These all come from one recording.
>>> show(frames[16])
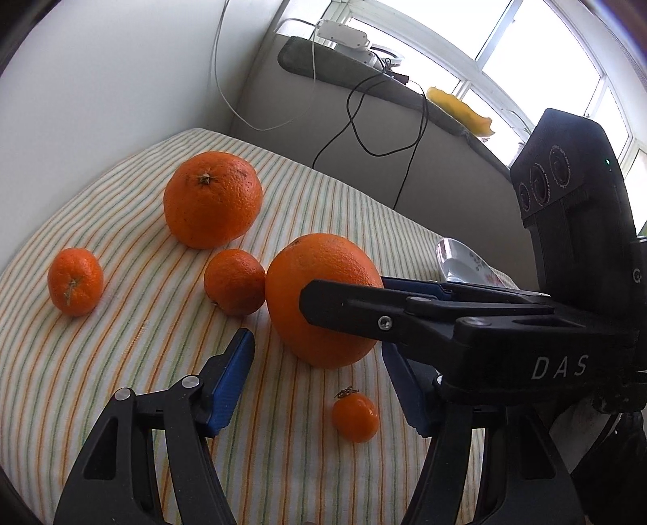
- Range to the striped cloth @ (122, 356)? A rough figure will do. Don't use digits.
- Nine centimetres.
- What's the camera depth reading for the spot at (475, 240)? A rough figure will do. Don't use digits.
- Sixty centimetres.
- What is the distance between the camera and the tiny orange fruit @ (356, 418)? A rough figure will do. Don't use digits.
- Eleven centimetres.
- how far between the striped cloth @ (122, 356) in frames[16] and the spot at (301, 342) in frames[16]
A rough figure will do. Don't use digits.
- Nine centimetres.
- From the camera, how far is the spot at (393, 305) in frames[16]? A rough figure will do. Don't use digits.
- Eight centimetres.
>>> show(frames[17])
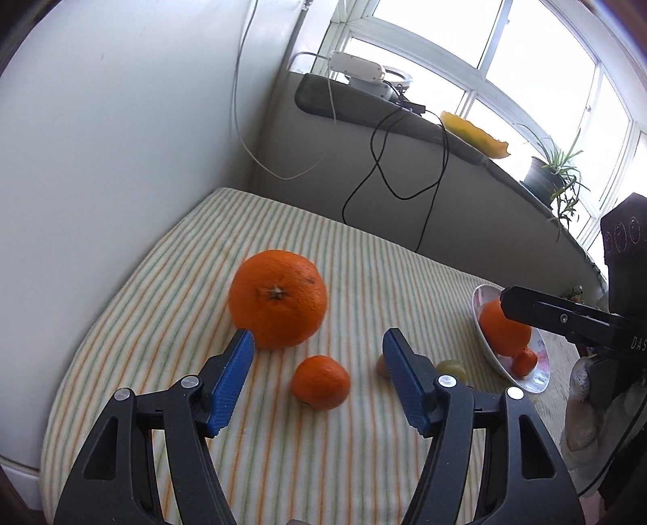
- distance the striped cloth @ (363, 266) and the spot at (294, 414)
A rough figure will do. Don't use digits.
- Nineteen centimetres.
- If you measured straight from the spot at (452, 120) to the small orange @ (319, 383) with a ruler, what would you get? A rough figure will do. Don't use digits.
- Sixty-four centimetres.
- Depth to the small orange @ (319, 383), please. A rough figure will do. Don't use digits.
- Fourteen centimetres.
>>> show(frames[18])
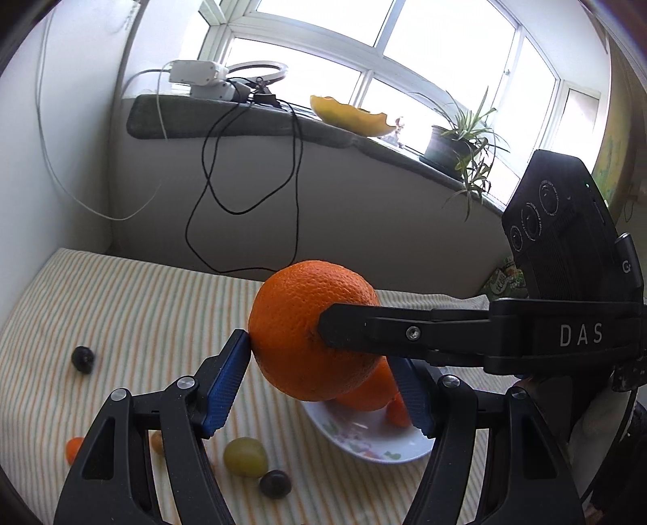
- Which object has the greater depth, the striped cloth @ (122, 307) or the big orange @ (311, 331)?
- The striped cloth.
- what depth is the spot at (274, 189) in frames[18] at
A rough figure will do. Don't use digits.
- Forty-four centimetres.
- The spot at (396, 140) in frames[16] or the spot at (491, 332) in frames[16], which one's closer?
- The spot at (491, 332) in frames[16].
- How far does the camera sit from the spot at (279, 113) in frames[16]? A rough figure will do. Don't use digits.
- Forty-four centimetres.
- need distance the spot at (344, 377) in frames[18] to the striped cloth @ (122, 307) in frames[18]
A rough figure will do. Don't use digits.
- Twenty-four centimetres.
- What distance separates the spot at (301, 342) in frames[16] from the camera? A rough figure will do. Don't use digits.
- Eleven centimetres.
